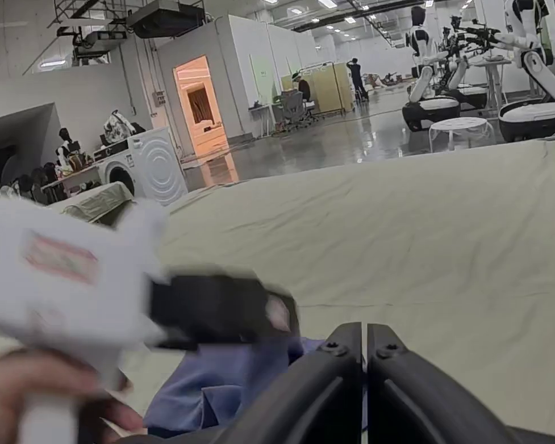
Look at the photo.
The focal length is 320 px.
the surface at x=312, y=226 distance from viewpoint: 72.4 cm
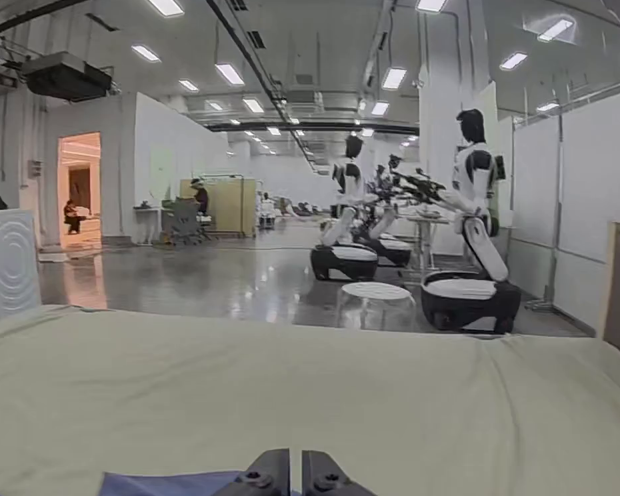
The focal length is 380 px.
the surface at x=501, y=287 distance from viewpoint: 244.2 cm
